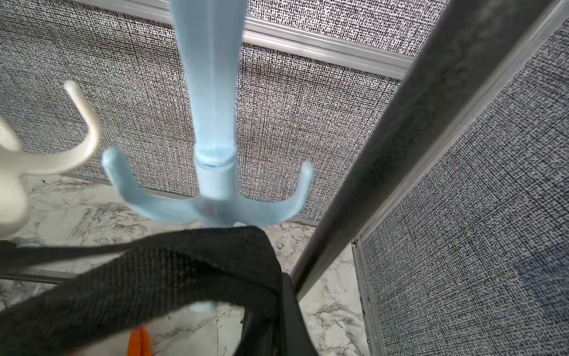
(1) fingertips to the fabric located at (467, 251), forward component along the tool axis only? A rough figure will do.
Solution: about 20 cm
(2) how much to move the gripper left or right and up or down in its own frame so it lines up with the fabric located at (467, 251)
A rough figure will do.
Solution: right by 33 cm / down by 18 cm
